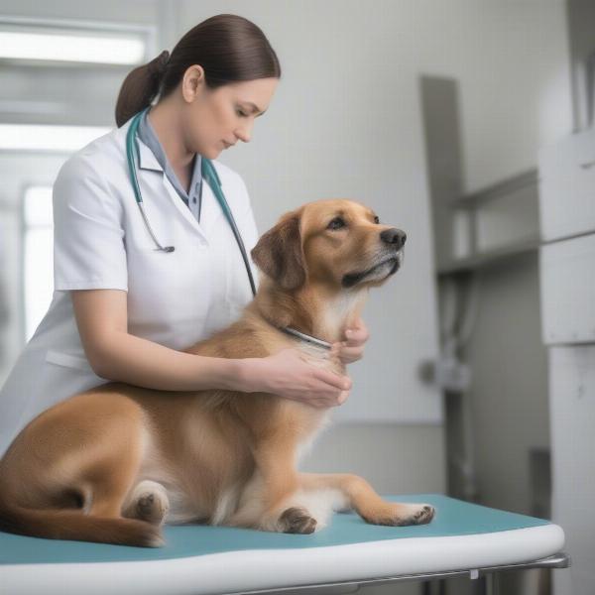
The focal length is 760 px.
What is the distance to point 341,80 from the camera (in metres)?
2.35

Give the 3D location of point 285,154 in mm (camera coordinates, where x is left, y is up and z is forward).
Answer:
(36, 421, 2225)

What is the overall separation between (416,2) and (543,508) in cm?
168

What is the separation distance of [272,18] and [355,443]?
1.29 m

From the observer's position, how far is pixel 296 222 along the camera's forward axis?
1213mm

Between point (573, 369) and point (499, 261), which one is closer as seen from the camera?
point (573, 369)

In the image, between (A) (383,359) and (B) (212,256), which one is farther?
(A) (383,359)

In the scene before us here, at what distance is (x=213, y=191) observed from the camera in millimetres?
1381

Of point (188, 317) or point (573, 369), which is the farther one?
point (573, 369)

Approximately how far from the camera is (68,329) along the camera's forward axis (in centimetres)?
123

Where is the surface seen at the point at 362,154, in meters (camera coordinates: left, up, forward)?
(-0.20, 0.45, 2.37)

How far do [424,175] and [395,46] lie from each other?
1.42 feet

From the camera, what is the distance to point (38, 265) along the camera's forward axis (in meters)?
2.01

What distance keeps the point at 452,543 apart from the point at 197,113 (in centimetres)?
77

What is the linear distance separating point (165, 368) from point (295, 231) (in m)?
0.30

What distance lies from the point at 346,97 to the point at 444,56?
0.43 m

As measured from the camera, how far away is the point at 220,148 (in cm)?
128

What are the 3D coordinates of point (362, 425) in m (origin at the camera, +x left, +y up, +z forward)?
(-0.20, -0.39, 2.30)

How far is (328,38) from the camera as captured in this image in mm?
2326

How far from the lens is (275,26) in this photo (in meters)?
2.22

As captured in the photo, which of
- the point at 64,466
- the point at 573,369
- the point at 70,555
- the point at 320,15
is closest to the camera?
the point at 70,555

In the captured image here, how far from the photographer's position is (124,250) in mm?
1181

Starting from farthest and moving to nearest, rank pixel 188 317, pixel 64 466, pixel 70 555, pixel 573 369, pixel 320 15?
pixel 320 15 → pixel 573 369 → pixel 188 317 → pixel 64 466 → pixel 70 555
